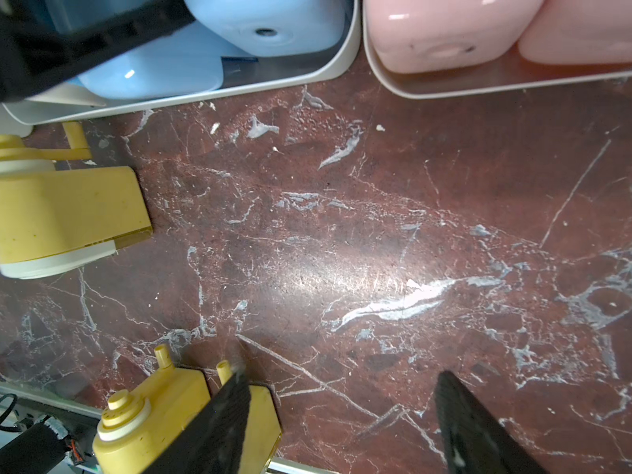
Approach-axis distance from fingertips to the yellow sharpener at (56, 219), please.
To be level with the yellow sharpener at (56, 219), the gripper must still advance 100 millimeters.
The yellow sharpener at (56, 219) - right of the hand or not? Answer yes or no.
No
